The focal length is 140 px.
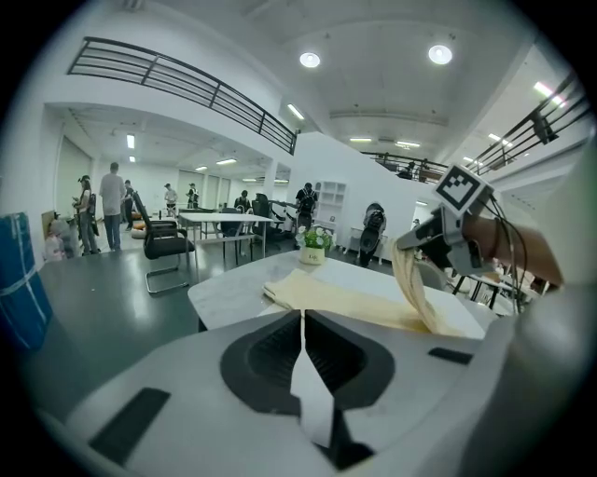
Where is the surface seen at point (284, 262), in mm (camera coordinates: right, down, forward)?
(-72, 105, 643)

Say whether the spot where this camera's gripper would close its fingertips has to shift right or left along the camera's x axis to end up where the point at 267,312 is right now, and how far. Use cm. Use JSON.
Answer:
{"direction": "left", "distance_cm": 8.9}

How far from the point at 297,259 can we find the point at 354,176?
3885mm

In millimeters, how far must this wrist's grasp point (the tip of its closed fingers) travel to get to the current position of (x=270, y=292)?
282

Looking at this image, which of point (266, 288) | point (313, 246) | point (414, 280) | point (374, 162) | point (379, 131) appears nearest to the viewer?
point (414, 280)

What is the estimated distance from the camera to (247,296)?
0.360 m

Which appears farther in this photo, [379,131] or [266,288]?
[379,131]

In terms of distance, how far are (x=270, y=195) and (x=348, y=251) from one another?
2.918 metres

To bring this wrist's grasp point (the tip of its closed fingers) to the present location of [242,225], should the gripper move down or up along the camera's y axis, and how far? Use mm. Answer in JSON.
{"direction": "up", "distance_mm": 264}

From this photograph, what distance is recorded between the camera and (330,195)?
3.994 metres

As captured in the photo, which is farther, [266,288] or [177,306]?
[177,306]

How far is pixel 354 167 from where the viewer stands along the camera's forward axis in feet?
12.011

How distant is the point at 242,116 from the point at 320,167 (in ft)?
8.631

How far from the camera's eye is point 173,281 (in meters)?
1.288

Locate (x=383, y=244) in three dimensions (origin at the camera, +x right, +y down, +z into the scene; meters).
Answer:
(2.100, 0.125, 3.256)

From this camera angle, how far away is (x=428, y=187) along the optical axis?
3.844m

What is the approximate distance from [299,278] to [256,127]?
4.535m

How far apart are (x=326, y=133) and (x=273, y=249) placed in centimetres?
652.3

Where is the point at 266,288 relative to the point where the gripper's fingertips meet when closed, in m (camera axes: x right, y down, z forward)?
(-0.102, 0.081, 0.262)

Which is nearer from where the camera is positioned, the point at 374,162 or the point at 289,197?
the point at 374,162

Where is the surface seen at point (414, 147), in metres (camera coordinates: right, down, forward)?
(6.041, -4.890, 5.447)

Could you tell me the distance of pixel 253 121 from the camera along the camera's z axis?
10.446 feet

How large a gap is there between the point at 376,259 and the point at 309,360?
4014mm

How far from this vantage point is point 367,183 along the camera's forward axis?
3573 millimetres

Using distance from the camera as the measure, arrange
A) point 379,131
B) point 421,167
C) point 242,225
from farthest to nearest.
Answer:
point 379,131 → point 421,167 → point 242,225

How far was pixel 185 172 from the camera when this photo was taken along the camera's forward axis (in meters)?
4.455

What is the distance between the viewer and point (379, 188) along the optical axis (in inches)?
135.57
